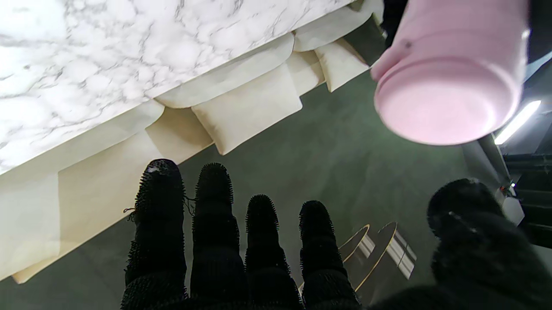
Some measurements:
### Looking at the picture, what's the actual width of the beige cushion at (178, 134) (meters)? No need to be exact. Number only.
0.12

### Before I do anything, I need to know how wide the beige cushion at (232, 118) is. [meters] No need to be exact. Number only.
0.14

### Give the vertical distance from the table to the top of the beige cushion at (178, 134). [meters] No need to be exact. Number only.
0.11

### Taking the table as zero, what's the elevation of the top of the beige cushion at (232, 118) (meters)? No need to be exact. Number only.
0.15

